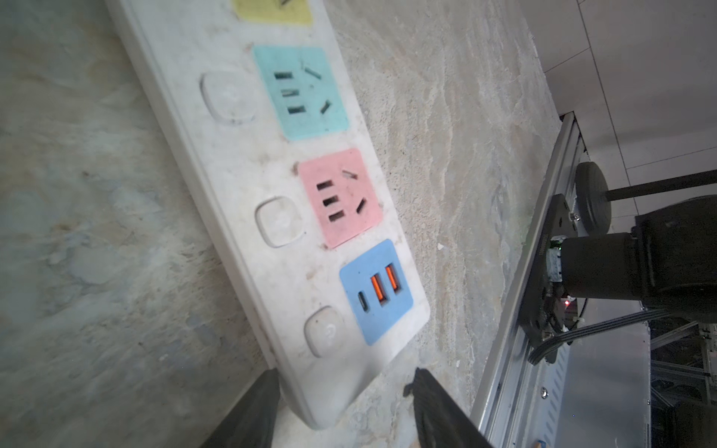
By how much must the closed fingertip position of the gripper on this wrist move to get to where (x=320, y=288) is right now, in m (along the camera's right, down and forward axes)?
(-0.011, -0.031, 0.000)

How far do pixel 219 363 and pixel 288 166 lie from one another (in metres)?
0.075

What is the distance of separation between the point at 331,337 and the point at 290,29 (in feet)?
0.382

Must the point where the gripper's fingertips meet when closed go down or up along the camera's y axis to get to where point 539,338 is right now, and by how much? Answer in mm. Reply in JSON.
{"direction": "down", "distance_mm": 43}

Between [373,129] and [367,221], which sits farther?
[373,129]

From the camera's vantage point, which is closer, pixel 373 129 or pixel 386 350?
pixel 386 350

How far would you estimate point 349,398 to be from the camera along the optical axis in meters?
0.097

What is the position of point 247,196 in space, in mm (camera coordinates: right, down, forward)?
(-34, -12, 85)

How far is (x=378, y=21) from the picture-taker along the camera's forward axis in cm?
17.2

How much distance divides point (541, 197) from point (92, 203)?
0.400 metres

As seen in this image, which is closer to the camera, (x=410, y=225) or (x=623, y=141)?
(x=410, y=225)

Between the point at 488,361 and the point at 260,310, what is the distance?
0.200 meters

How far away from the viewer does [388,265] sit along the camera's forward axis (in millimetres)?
117

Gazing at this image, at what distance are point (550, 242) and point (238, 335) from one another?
0.325 meters

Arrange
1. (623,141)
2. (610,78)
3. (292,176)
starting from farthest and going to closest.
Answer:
(623,141) > (610,78) > (292,176)

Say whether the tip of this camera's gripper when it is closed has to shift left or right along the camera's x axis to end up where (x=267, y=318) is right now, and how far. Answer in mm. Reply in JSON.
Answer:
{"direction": "left", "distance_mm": 27}

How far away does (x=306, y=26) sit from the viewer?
0.352 feet

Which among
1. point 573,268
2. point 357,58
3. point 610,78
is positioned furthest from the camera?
point 610,78

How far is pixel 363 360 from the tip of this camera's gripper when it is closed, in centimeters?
1.0

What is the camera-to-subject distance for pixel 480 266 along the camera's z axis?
21.2cm

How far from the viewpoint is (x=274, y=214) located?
0.290 ft

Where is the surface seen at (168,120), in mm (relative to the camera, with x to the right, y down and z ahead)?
(-57, -34, 80)

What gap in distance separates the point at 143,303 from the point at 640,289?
36.8 cm

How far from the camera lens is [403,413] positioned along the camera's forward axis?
0.146m

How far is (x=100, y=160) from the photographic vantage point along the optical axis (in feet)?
0.274

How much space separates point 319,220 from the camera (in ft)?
0.323

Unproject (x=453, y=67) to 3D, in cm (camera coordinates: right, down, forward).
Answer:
(9.5, -14.0, 22.5)
